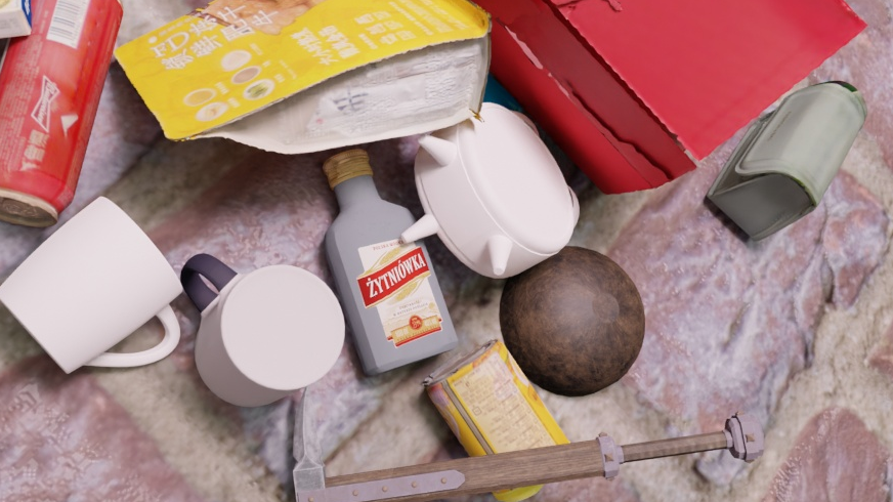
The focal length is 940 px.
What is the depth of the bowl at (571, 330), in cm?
73.4
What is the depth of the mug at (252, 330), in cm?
61.8
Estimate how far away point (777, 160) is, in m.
0.79
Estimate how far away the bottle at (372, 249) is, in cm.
69.0
